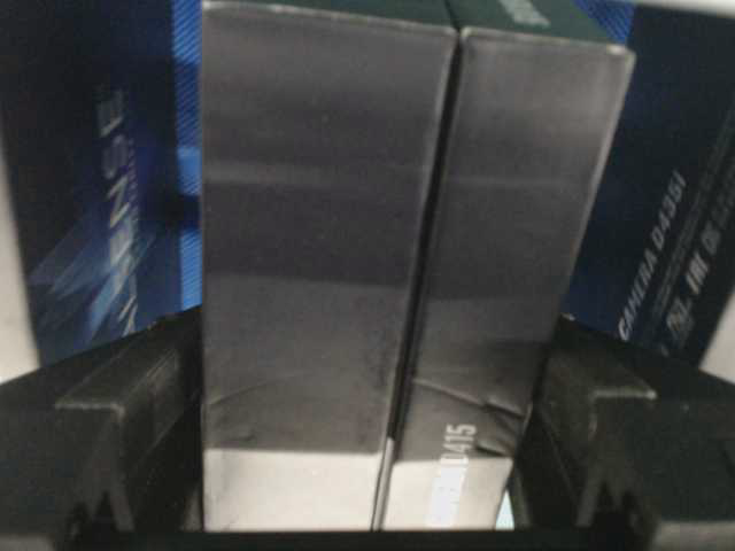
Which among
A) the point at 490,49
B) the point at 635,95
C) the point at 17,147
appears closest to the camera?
the point at 490,49

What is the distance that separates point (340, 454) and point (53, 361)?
0.185 ft

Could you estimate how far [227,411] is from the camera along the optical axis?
0.121 m

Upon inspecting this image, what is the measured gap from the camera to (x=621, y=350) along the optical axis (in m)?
0.109

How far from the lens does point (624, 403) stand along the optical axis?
9.3 centimetres

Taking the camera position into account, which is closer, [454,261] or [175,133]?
[454,261]

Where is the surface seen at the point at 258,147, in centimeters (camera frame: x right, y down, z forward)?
(-1.3, -1.8, 9.7)

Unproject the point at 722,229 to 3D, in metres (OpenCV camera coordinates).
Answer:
(0.055, -0.009, 0.115)

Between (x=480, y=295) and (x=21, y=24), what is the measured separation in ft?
0.262

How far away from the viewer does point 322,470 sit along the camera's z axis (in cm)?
12.9

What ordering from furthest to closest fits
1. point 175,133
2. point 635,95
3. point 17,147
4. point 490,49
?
point 175,133 → point 635,95 → point 17,147 → point 490,49

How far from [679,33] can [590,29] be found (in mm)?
58

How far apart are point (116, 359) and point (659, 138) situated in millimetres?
110

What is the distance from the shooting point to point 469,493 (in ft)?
0.438

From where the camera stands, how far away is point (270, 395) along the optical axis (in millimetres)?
119

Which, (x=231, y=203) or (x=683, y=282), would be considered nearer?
(x=231, y=203)

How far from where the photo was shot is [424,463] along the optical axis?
12.9 cm

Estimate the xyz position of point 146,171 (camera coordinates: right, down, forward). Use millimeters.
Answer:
(-52, -28, 181)

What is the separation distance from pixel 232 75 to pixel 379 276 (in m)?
0.035

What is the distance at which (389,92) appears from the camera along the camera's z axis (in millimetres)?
94

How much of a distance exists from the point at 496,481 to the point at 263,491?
41mm

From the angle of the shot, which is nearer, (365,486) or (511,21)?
(511,21)

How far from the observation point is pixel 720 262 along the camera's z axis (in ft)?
0.373
